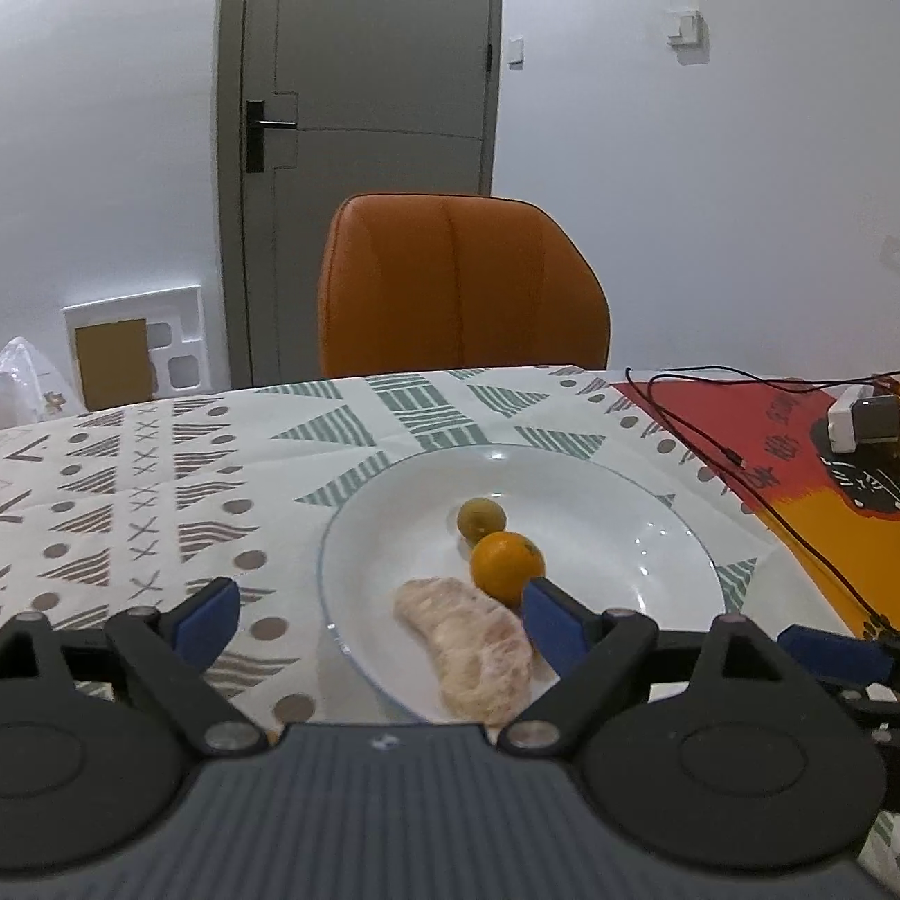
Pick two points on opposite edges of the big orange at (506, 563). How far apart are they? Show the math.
Actual size: about 3.4 cm
Edge pixels: (484, 591), (527, 538)
Size in the image = sqrt((527 - 484)^2 + (591 - 538)^2) = 68 px
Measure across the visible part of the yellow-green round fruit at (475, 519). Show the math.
Actual size: about 2.7 cm
Edge pixels: (458, 528), (500, 507)
Size in the image = sqrt((500 - 458)^2 + (528 - 507)^2) = 47 px
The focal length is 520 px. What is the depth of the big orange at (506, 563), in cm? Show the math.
Depth = focal length * actual size / size in the image = 520 * 3.4 / 68 = 26.0 cm
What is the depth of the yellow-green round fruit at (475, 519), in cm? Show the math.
Depth = focal length * actual size / size in the image = 520 * 2.7 / 47 = 29.9 cm
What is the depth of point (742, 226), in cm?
71.1
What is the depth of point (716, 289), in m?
0.819
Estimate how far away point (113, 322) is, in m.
1.412
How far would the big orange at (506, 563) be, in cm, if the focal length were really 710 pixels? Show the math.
Depth = focal length * actual size / size in the image = 710 * 3.4 / 68 = 35.5 cm
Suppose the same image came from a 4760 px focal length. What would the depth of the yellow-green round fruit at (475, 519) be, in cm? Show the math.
Depth = focal length * actual size / size in the image = 4760 * 2.7 / 47 = 273.4 cm
